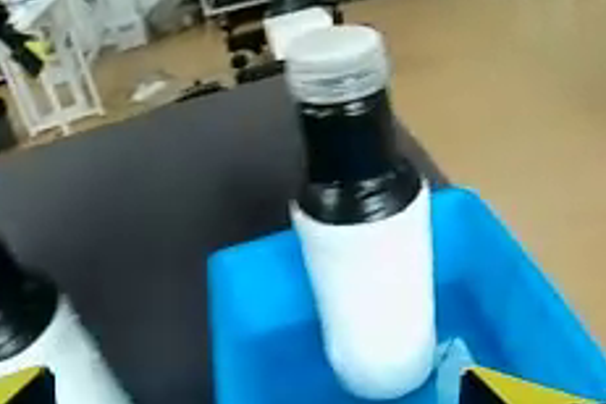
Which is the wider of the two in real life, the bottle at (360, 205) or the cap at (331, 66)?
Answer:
the bottle
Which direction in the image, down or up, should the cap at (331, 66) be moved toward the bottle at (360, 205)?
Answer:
down
